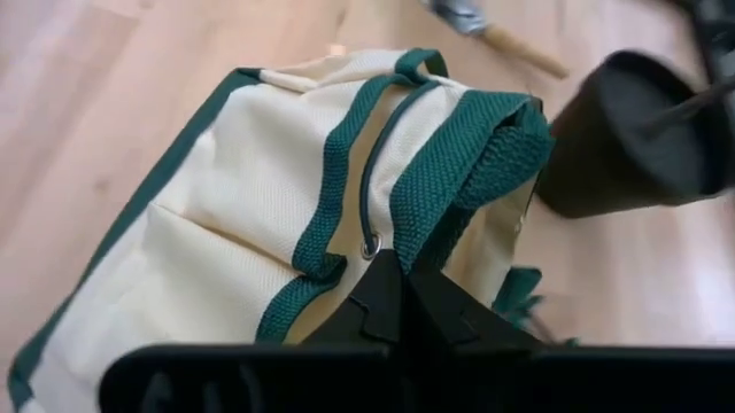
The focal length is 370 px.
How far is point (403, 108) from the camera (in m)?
0.130
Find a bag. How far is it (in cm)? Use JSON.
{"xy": [342, 156], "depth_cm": 13.1}
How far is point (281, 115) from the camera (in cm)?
15.4
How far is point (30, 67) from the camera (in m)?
0.226
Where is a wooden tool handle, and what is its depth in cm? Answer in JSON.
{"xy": [496, 36], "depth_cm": 36.7}
